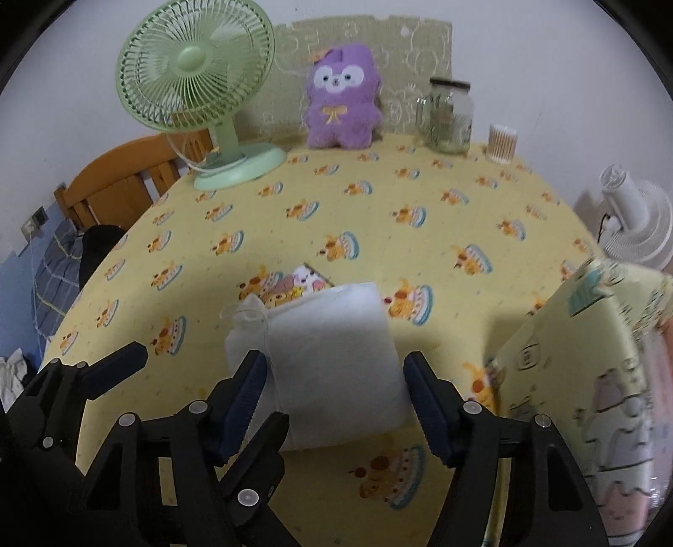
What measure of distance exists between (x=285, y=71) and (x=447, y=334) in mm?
560

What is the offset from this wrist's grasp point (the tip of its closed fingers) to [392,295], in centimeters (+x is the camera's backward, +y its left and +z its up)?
(-5.7, -4.1, 3.3)

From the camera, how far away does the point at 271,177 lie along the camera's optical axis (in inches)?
13.93

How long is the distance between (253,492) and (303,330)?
0.071 meters

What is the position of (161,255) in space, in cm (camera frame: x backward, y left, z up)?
(-25.6, 20.4, 4.0)

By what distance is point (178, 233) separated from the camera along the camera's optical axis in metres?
0.282

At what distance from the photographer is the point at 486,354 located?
0.146m

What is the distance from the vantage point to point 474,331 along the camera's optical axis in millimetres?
158

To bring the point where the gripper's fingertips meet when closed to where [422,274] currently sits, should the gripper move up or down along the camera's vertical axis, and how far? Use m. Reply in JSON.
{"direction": "up", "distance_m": 0.048}

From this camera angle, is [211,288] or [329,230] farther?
[329,230]

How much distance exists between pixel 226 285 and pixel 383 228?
0.153 meters

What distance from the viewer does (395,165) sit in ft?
1.142

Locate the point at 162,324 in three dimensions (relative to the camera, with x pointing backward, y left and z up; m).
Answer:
(-0.187, 0.149, -0.030)

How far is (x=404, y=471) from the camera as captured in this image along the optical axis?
0.352 feet

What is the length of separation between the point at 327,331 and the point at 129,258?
1.034 ft

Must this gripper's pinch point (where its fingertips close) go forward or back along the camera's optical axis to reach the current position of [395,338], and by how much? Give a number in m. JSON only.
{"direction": "forward", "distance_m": 0.033}

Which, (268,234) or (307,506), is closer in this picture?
(307,506)

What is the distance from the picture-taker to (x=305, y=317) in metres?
0.116

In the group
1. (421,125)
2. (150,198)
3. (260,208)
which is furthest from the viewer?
(150,198)

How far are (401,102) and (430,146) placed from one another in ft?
0.431

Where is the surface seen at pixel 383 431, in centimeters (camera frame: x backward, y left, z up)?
(-9.8, -2.1, -6.0)

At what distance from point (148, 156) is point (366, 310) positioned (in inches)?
30.23

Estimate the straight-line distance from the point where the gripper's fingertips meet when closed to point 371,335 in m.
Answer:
0.031

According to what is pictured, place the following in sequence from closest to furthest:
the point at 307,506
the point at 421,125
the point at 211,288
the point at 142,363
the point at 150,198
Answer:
the point at 307,506, the point at 142,363, the point at 211,288, the point at 421,125, the point at 150,198

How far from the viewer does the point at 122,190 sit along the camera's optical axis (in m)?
0.597

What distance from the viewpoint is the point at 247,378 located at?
91 millimetres
